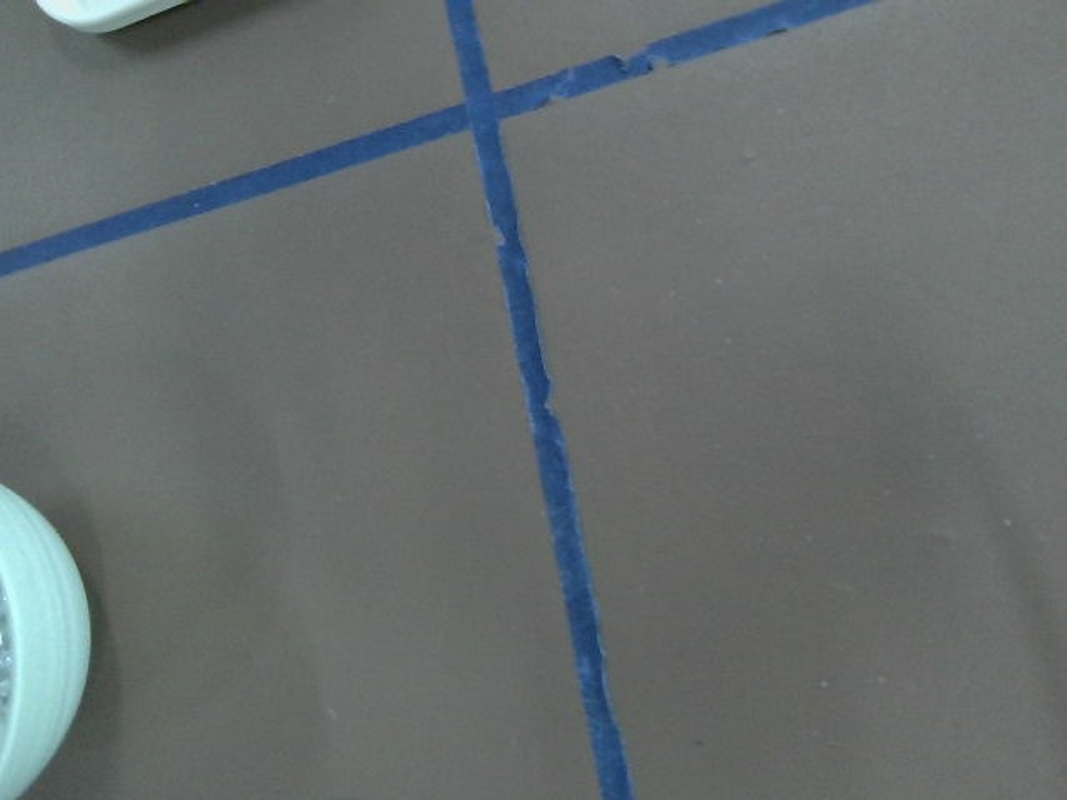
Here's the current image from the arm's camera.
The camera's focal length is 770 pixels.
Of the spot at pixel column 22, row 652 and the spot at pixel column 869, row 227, the spot at pixel column 22, row 652 is higher.
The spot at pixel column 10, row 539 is 4.2 centimeters above the table.
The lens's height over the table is 24.6 centimeters.
